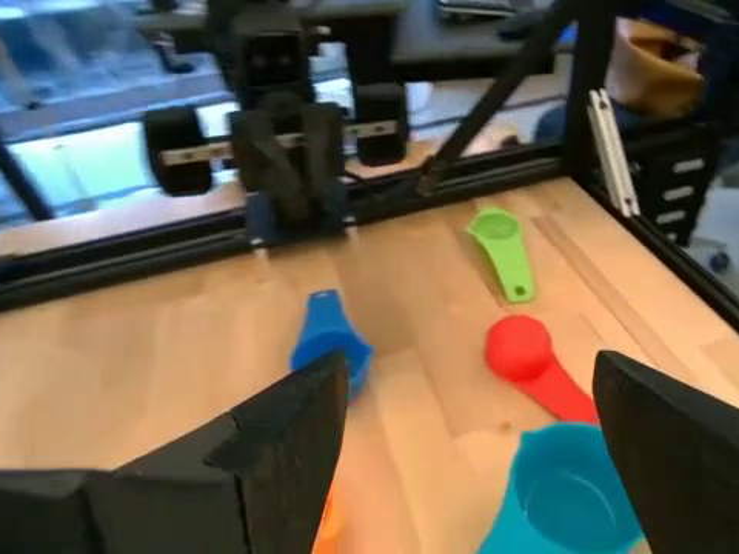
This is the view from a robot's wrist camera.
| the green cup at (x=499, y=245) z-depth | 0.521 m |
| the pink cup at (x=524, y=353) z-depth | 0.410 m |
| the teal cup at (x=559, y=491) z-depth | 0.343 m |
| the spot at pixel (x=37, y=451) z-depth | 0.431 m |
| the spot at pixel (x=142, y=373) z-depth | 0.481 m |
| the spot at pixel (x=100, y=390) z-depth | 0.473 m |
